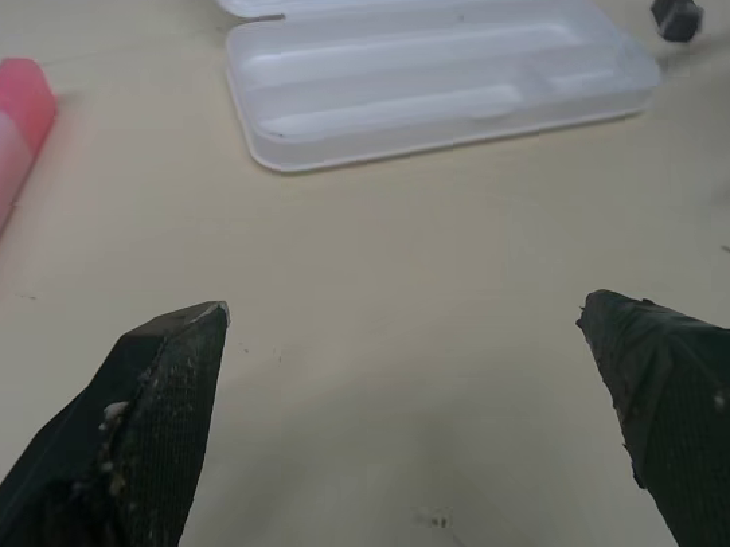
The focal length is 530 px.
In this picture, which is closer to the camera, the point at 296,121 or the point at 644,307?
the point at 644,307

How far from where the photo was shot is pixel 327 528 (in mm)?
137

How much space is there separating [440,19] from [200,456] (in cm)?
27.5

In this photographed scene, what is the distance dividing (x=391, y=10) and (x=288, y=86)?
85 mm

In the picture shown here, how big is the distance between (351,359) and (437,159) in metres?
0.107

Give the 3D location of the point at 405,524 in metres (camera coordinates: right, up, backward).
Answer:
(0.011, -0.068, -0.143)

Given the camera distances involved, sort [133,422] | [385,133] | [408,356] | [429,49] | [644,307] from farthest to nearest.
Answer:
1. [429,49]
2. [385,133]
3. [408,356]
4. [644,307]
5. [133,422]

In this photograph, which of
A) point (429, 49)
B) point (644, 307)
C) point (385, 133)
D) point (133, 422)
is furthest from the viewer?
point (429, 49)

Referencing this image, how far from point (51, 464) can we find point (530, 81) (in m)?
0.266

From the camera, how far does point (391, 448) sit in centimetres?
15.4

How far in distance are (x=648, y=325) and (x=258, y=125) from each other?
18.0 centimetres

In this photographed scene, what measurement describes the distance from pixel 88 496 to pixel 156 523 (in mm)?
15

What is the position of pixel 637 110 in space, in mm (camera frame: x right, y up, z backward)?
(135, 80, -261)

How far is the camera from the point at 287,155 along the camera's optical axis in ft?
0.720

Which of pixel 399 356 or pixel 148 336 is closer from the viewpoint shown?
pixel 148 336

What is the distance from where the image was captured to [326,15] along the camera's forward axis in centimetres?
27.4

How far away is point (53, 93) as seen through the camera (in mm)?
250

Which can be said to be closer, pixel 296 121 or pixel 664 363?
pixel 664 363

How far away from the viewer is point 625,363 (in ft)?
0.283

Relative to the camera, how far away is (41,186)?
8.51 inches

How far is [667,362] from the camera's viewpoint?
7.5cm

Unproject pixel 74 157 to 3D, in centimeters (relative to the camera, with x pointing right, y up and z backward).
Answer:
(-12.4, 4.9, -22.7)

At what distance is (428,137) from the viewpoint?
0.229 meters
